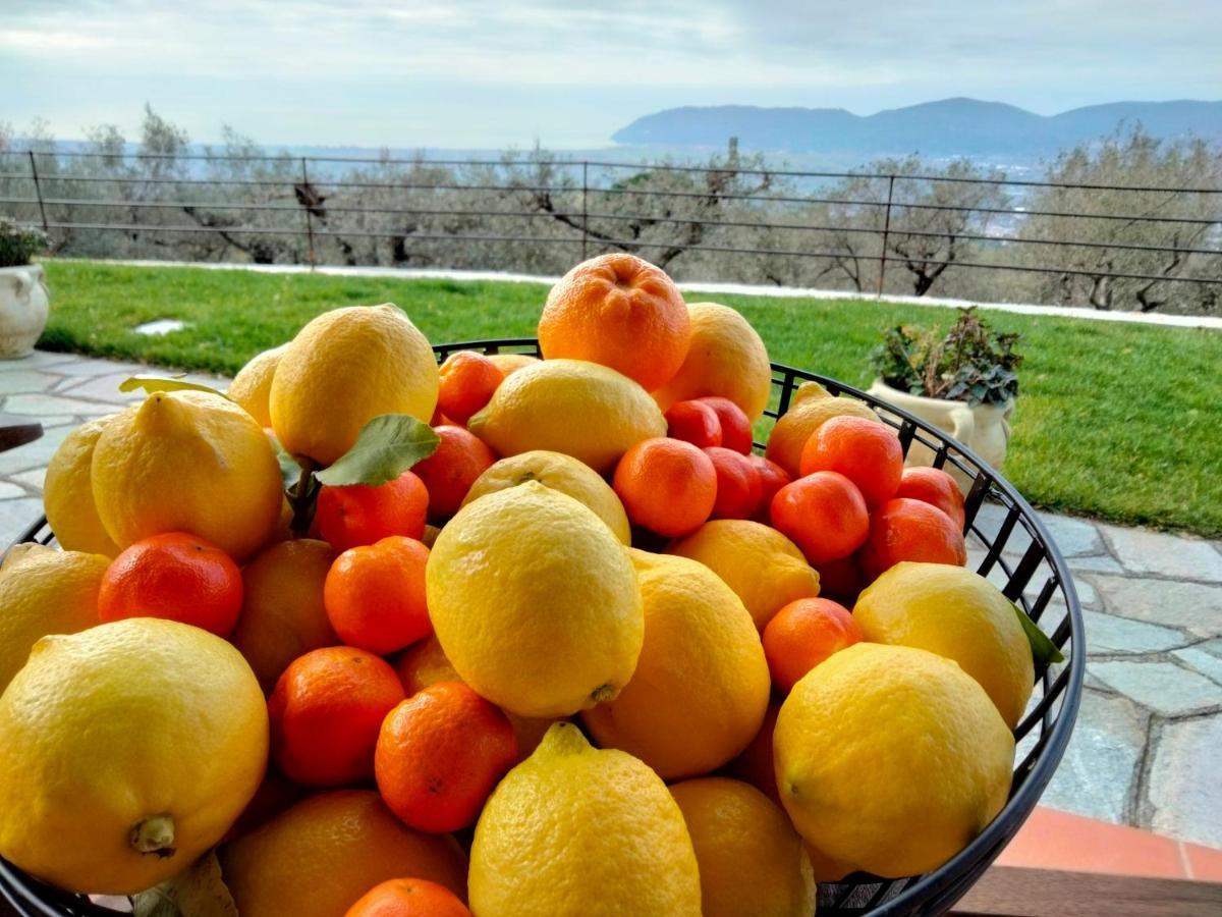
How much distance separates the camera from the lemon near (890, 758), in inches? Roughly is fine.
14 inches
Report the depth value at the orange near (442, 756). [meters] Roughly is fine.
0.35 meters
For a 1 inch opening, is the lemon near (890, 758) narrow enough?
no
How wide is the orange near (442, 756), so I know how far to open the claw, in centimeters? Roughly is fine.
4 centimeters
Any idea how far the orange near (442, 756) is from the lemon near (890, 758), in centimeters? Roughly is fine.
14 centimeters
